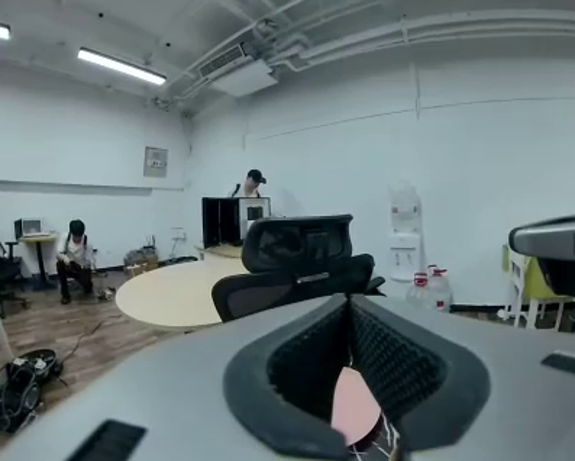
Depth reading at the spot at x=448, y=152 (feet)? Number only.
5.2
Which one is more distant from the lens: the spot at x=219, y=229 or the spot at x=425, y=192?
spot at x=219, y=229
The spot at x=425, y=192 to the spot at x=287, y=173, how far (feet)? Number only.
5.6
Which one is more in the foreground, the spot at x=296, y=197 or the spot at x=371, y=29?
spot at x=371, y=29
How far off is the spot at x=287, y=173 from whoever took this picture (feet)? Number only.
9.2
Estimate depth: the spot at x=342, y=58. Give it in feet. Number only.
7.0
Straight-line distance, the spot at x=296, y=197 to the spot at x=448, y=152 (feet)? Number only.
6.0
